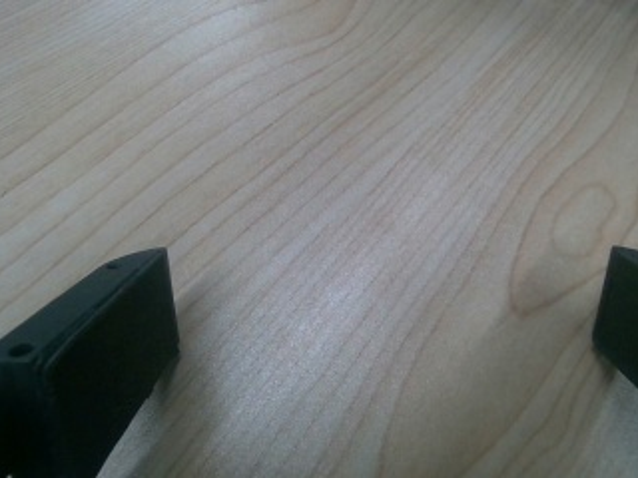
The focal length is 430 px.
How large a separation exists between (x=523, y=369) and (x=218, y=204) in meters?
0.08

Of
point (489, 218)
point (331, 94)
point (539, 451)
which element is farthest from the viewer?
point (331, 94)

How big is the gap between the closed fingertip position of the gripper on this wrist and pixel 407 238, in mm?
12

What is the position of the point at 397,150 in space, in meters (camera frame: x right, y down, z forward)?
(0.022, -0.024, 0.118)

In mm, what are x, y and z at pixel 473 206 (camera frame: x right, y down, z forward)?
(40, -8, 109)

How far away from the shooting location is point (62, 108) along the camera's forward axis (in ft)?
0.42

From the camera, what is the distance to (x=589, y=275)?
0.327 ft

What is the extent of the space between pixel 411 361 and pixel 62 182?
3.96 inches

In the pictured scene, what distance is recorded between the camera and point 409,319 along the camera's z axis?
9.7 centimetres

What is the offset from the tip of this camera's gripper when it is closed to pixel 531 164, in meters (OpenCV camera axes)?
(0.042, -0.028, 0.001)

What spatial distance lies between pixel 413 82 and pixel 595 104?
53 mm

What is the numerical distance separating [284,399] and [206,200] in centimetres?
5.4

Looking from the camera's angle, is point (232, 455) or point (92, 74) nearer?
point (232, 455)

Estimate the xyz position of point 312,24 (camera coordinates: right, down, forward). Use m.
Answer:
(-0.002, -0.070, 0.141)

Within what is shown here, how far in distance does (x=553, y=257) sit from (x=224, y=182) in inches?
3.35

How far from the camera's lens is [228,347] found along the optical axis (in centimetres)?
9.6

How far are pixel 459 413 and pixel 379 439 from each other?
0.02m

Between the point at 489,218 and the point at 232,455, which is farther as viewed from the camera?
the point at 489,218

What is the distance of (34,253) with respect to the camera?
4.27 inches

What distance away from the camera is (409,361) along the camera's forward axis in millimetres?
93

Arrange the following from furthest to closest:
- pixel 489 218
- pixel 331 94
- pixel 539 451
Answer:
pixel 331 94, pixel 489 218, pixel 539 451

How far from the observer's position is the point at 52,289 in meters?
0.10

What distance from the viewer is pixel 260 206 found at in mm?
112

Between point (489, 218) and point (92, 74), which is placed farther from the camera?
point (92, 74)

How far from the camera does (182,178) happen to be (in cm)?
11.7

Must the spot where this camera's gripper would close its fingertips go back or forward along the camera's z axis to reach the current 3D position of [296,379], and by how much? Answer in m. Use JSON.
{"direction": "back", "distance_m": 0.020}

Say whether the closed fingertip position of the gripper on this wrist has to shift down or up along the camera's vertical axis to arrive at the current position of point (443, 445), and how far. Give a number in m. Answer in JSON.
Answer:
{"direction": "down", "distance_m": 0.034}
